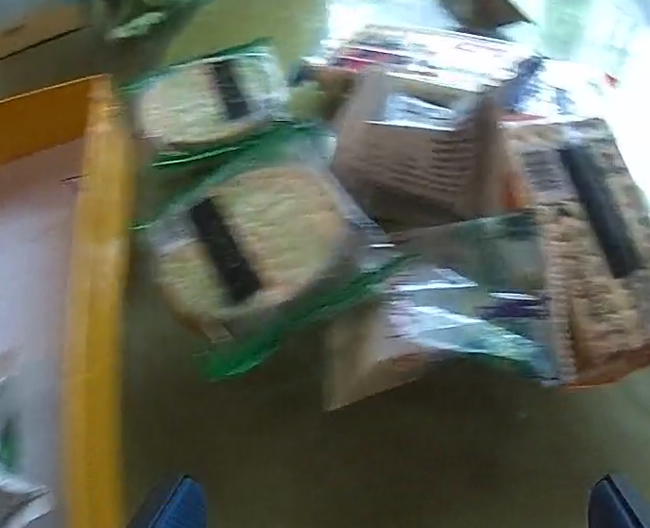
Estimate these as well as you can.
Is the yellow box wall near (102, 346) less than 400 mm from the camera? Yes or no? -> yes
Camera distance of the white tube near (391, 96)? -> I can't spot any white tube.
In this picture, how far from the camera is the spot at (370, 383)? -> 189 mm
